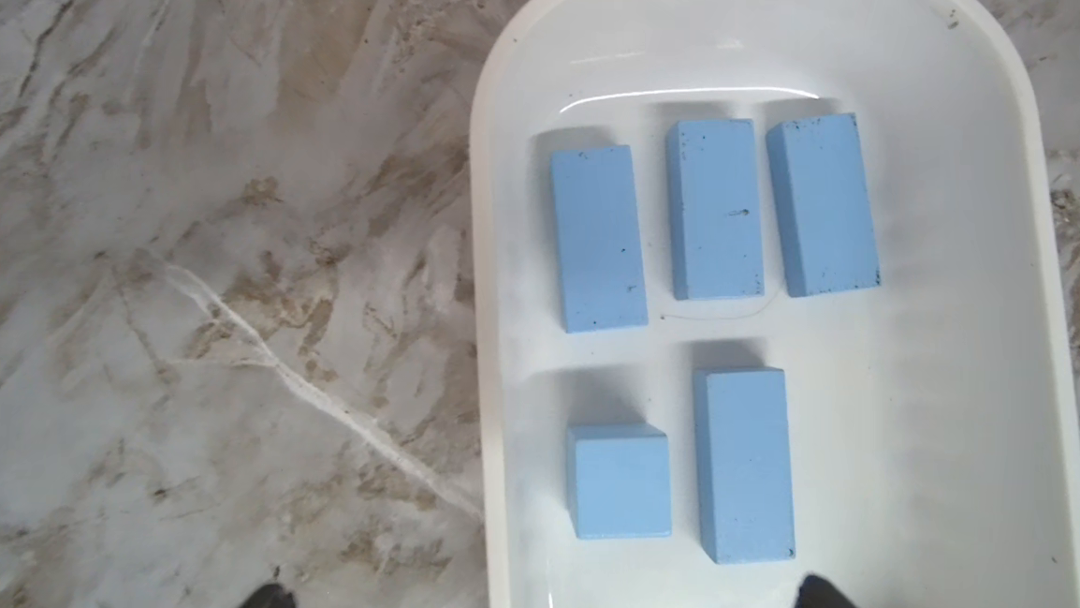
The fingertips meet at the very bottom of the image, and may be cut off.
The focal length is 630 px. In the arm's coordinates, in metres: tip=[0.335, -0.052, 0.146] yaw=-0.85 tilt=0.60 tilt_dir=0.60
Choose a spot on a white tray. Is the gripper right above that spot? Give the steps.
White tray: pixel (939, 487)
Going straight down, the gripper lands at: (515, 454)
Error right in the picture ≈ 0.148 m
Error up in the picture ≈ -0.012 m
Picture right, in the arm's axes = (cos(yaw), sin(yaw)) = (cos(-0.85), sin(-0.85)) = (0.660, -0.751)
Picture up, in the arm's axes = (-sin(yaw), cos(yaw)) = (0.751, 0.660)
Move = error right * picture right + error up * picture up = 0.148 * (0.660, -0.751) + (-0.012) * (0.751, 0.660) = (0.089, -0.119) m
Target = tip + move = (0.335, -0.052) + (0.089, -0.119) = (0.424, -0.171) m
Length of the move = sqrt(0.089^2 + (-0.119)^2) = 0.149 m
Lined up (within 0.02 m)? 0.149 >= 0.02, so no
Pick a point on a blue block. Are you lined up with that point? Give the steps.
Blue block: pixel (813, 148)
Going straight down, the gripper lands at: (515, 454)
Error right in the picture ≈ 0.107 m
Error up in the picture ≈ 0.100 m
Picture right, in the arm's axes = (cos(yaw), sin(yaw)) = (cos(-0.85), sin(-0.85)) = (0.660, -0.751)
Picture up, in the arm's axes = (-sin(yaw), cos(yaw)) = (0.751, 0.660)
Move = error right * picture right + error up * picture up = 0.107 * (0.660, -0.751) + 0.100 * (0.751, 0.660) = (0.146, -0.014) m
Target = tip + move = (0.335, -0.052) + (0.146, -0.014) = (0.481, -0.066) m
Length of the move = sqrt(0.146^2 + (-0.014)^2) = 0.147 m
Lined up (within 0.02 m)? 0.147 >= 0.02, so no
